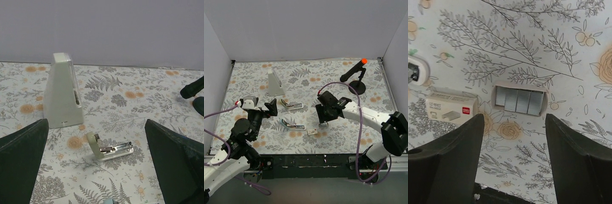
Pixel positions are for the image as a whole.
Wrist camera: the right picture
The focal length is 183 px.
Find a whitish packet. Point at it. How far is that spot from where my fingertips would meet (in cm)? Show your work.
Where the fingertips would meet: pixel (514, 118), depth ≈ 14.9 cm
Whitish packet: pixel (451, 109), depth ≈ 20.0 cm
Forward = object depth - fingertip depth = 20.0 - 14.9 = 5.1 cm
Right of the fingertips ≈ -6.9 cm
Down from the fingertips ≈ -0.3 cm
Straight-line distance = sqrt(forward^2 + right^2 + down^2) = sqrt(5.1^2 + (-6.9)^2 + (-0.3)^2) = 8.6 cm
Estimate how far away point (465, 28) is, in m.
0.179
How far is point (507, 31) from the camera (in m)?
0.175
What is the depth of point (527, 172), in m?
0.253
